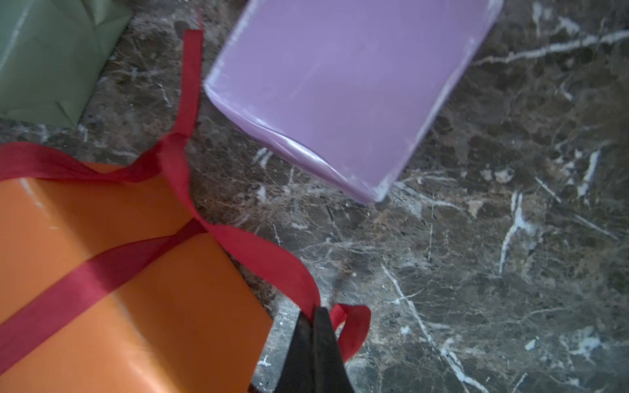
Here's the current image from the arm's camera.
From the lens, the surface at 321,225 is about 0.211 m away.
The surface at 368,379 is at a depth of 0.213 m.
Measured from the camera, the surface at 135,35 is 0.218 m away.
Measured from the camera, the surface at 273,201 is 0.214 m away.
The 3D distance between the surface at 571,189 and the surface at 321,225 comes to 0.225 m.
